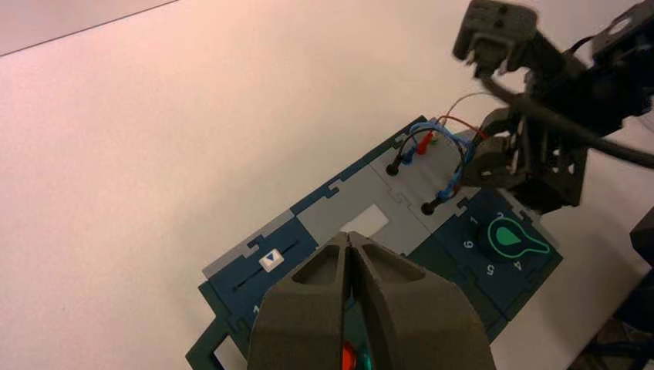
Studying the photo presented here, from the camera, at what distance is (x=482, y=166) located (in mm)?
301

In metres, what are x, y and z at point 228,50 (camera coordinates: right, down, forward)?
(-0.146, -0.203, 0.498)

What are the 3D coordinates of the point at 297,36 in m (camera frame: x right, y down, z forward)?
(-0.045, -0.235, 0.524)

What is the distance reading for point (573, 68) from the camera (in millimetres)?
239

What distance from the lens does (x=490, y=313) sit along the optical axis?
0.315 m

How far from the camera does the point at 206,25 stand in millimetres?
511

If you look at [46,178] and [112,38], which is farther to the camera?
[112,38]

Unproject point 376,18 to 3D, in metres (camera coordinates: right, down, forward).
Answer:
(0.086, -0.284, 0.563)

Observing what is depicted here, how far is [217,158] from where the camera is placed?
43.0 cm

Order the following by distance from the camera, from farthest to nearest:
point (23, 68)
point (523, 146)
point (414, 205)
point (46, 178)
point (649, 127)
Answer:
point (649, 127) → point (23, 68) → point (46, 178) → point (414, 205) → point (523, 146)

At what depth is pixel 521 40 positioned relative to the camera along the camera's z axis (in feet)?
0.740

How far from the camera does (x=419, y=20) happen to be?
22.59 inches

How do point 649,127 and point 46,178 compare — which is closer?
point 46,178

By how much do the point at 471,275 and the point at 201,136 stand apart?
0.361m

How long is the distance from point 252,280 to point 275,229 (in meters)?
0.051

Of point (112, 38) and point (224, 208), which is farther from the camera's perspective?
point (112, 38)

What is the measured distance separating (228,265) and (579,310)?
1.415 feet

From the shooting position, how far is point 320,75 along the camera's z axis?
19.75 inches

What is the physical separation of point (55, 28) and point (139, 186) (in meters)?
0.286

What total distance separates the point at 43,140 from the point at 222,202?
236mm

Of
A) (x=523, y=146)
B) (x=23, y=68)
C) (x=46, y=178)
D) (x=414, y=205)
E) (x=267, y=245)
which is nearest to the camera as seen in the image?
(x=523, y=146)

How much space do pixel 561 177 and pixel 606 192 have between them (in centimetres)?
34.9

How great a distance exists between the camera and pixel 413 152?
1.188 ft
